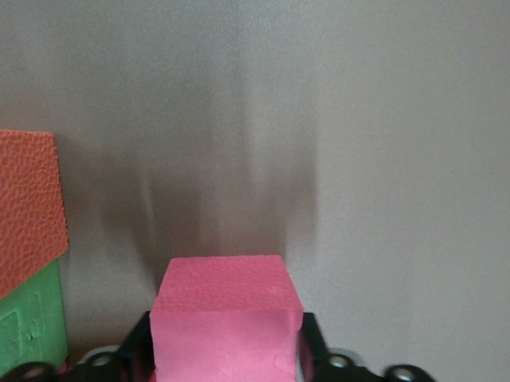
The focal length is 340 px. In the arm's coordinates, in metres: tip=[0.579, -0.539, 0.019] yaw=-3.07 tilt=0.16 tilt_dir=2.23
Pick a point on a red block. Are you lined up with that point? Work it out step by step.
Red block: at (226, 313)
Spot straight below the gripper: (228, 339)
Gap right in the image ≈ -0.001 m
Gap up in the image ≈ 0.031 m
Image right, in the arm's axes = (cos(yaw), sin(yaw)) = (cos(-3.07), sin(-3.07)) = (-0.997, -0.072)
Image up, in the arm's axes = (-sin(yaw), cos(yaw)) = (0.072, -0.997)
Move = gap right × image right + gap up × image up = -0.001 × (-0.997, -0.072) + 0.031 × (0.072, -0.997) = (0.003, -0.031) m
Target = tip + move = (0.579, -0.539) + (0.003, -0.031) = (0.582, -0.570) m
Distance to move = √(0.003² + (-0.031)²) = 0.031 m
Lined up (within 0.02 m)? 0.031 ≥ 0.02, so no
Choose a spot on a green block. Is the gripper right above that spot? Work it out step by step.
Green block: at (17, 329)
Spot straight below the gripper: (228, 339)
Gap right in the image ≈ -0.089 m
Gap up in the image ≈ 0.018 m
Image right, in the arm's axes = (cos(yaw), sin(yaw)) = (cos(-3.07), sin(-3.07)) = (-0.997, -0.072)
Image up, in the arm's axes = (-sin(yaw), cos(yaw)) = (0.072, -0.997)
Move = gap right × image right + gap up × image up = -0.089 × (-0.997, -0.072) + 0.018 × (0.072, -0.997) = (0.090, -0.012) m
Target = tip + move = (0.579, -0.539) + (0.090, -0.012) = (0.669, -0.551) m
Distance to move = √(0.090² + (-0.012)²) = 0.091 m
Lined up (within 0.02 m)? 0.091 ≥ 0.02, so no
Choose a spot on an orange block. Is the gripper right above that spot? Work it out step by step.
Orange block: at (16, 221)
Spot straight below the gripper: (228, 339)
Gap right in the image ≈ -0.080 m
Gap up in the image ≈ 0.066 m
Image right, in the arm's axes = (cos(yaw), sin(yaw)) = (cos(-3.07), sin(-3.07)) = (-0.997, -0.072)
Image up, in the arm's axes = (-sin(yaw), cos(yaw)) = (0.072, -0.997)
Move = gap right × image right + gap up × image up = -0.080 × (-0.997, -0.072) + 0.066 × (0.072, -0.997) = (0.085, -0.060) m
Target = tip + move = (0.579, -0.539) + (0.085, -0.060) = (0.664, -0.599) m
Distance to move = √(0.085² + (-0.060)²) = 0.104 m
Lined up (within 0.02 m)? 0.104 ≥ 0.02, so no
